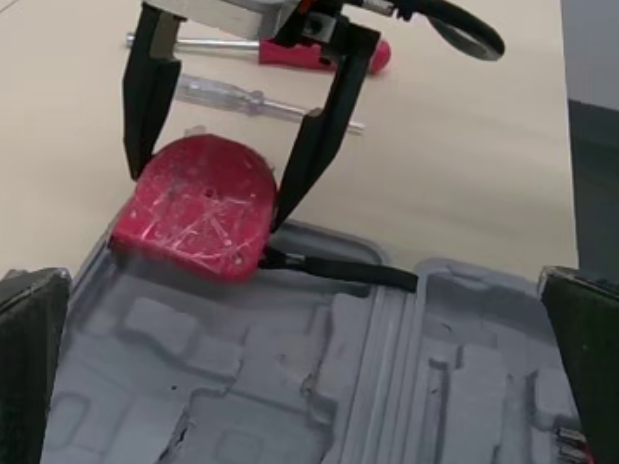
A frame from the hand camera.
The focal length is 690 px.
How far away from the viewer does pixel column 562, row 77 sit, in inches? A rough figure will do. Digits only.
19
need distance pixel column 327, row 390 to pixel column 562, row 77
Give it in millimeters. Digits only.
321
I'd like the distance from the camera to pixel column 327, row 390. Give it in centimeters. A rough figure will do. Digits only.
25
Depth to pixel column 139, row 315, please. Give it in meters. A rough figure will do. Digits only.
0.26
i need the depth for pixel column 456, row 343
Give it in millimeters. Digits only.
277
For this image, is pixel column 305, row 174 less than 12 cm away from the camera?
no
